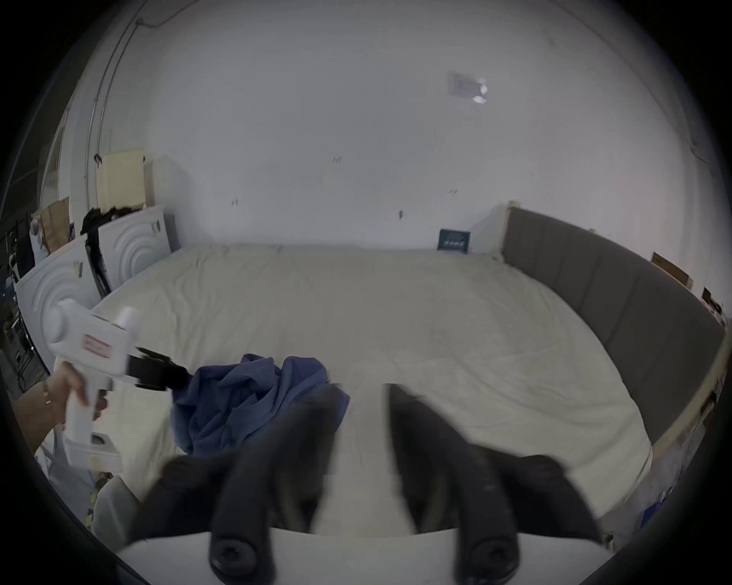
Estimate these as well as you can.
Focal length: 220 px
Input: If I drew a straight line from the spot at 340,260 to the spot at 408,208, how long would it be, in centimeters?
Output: 47.8 cm
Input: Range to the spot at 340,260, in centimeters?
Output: 89.0 cm
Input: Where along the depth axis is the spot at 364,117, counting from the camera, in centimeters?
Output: 84.7 cm
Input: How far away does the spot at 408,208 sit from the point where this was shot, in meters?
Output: 1.056 m
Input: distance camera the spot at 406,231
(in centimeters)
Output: 111.4 cm
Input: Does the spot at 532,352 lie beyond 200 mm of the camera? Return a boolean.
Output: True
